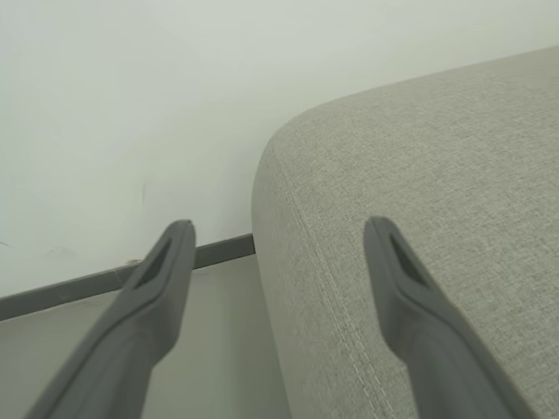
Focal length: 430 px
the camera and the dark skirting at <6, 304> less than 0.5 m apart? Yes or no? no
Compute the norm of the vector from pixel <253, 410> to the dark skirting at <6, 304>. 519 mm
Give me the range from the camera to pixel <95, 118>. 628 mm
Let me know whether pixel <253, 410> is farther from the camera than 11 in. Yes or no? yes
